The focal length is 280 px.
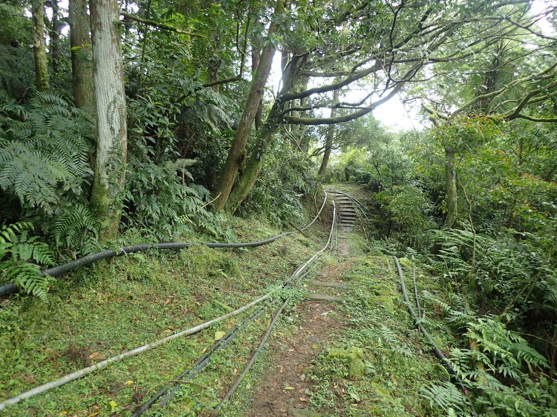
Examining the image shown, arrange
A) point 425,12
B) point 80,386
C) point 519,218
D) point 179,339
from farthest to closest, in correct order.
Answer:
point 519,218 > point 425,12 > point 179,339 > point 80,386

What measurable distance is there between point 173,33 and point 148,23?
1.38 m

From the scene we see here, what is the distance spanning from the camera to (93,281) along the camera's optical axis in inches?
117

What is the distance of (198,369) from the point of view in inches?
99.0

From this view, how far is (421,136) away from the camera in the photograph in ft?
36.0

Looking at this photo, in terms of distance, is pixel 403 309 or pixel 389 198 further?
pixel 389 198

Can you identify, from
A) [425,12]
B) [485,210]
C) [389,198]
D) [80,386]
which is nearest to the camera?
[80,386]

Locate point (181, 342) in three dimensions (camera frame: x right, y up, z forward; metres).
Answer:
(-0.98, -1.36, 2.80)

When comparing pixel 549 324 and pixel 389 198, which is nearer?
pixel 549 324

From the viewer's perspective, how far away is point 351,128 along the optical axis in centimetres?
1418

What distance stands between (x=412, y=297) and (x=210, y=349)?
3414 millimetres

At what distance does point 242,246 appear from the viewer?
5578 millimetres

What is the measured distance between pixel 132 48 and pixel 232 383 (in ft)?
18.7

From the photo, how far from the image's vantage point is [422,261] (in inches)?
285

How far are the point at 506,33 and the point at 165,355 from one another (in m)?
8.19

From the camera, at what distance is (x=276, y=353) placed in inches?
124

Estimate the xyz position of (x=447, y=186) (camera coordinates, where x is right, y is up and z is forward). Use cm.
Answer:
(507, 66, 827)

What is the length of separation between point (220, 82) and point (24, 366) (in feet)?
15.1

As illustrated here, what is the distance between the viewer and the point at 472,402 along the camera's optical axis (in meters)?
2.53

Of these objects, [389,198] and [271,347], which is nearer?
[271,347]

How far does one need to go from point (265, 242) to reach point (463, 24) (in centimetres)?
592

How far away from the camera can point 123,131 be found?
130 inches

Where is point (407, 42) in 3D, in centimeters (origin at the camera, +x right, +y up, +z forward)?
(240, 311, 515)
